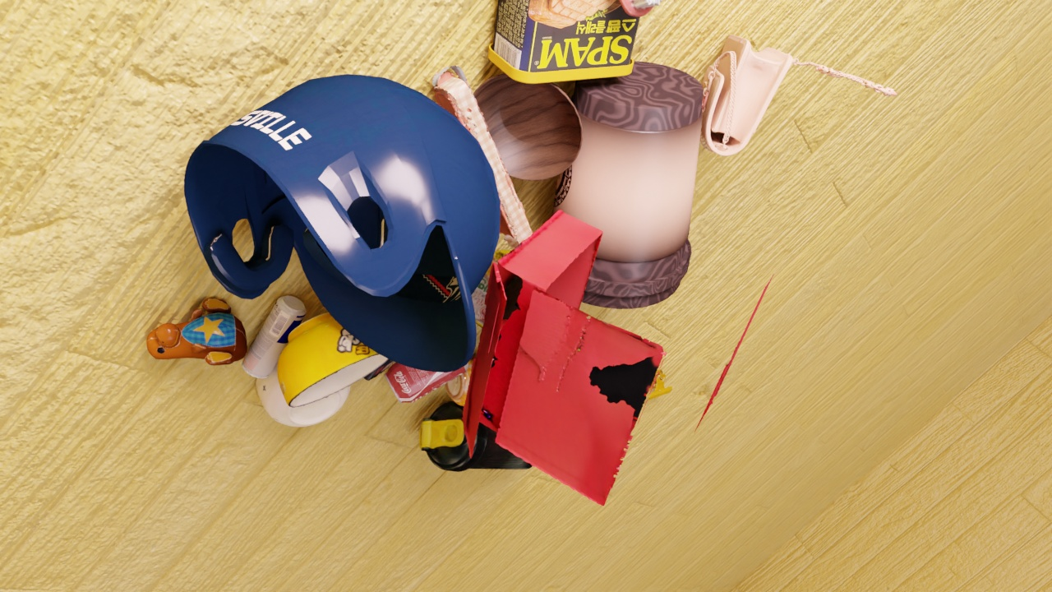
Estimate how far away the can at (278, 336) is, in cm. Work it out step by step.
Edges: (296, 297), (251, 376)
Real span ≈ 9.7 cm
Span in pixels = √((296 − 251)² + (376 − 297)²) = 91 px
Focal length ≈ 750 px
Distance from the camera = focal length × real span ÷ span in pixels = 750 × 9.7 ÷ 91 = 79.9 cm
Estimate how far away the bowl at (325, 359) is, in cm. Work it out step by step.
Edges: (285, 402), (384, 356)
Real span ≈ 11.3 cm
Span in pixels = √((384 − 285)² + (402 − 356)²) = 109 px
Distance from the camera = focal length × real span ÷ span in pixels = 750 × 11.3 ÷ 109 = 77.8 cm
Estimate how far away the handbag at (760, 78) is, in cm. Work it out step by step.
Edges: (713, 152), (891, 88)
Real span ≈ 20.2 cm
Span in pixels = √((891 − 713)² + (152 − 88)²) = 189 px
Distance from the camera = focal length × real span ÷ span in pixels = 750 × 20.2 ÷ 189 = 80.2 cm
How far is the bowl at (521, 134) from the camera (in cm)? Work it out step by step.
Edges: (485, 123), (580, 123)
Real span ≈ 9.5 cm
Span in pixels = 580 − 485 = 95 px
Distance from the camera = focal length × real span ÷ span in pixels = 750 × 9.5 ÷ 95 = 75.0 cm
